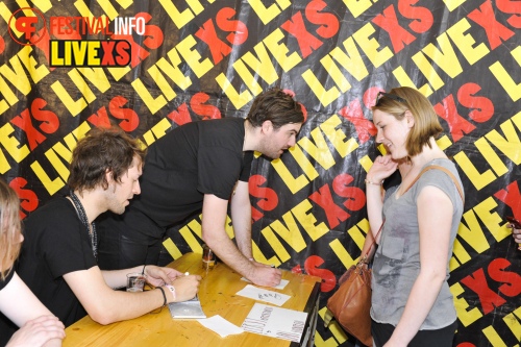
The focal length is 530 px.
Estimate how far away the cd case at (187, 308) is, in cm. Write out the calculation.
Opposite edges: (168, 307), (201, 307)
Actual size ≈ 12.6 cm
Apparent size = 201 − 168 = 33 px
Depth = focal length × actual size / apparent size = 530 × 12.6 / 33 = 202.4 cm
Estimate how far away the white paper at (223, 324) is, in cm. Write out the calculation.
Opposite edges: (197, 320), (243, 331)
Actual size ≈ 17.1 cm
Apparent size = √((243 − 197)² + (331 − 320)²) = 47 px
Depth = focal length × actual size / apparent size = 530 × 17.1 / 47 = 192.8 cm
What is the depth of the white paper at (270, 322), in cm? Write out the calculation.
Opposite edges: (246, 316), (304, 329)
Actual size ≈ 22.0 cm
Apparent size = √((304 − 246)² + (329 − 316)²) = 59 px
Depth = focal length × actual size / apparent size = 530 × 22.0 / 59 = 197.6 cm
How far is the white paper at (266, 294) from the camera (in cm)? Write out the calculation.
Opposite edges: (240, 289), (286, 301)
Actual size ≈ 20.4 cm
Apparent size = √((286 − 240)² + (301 − 289)²) = 48 px
Depth = focal length × actual size / apparent size = 530 × 20.4 / 48 = 225.2 cm
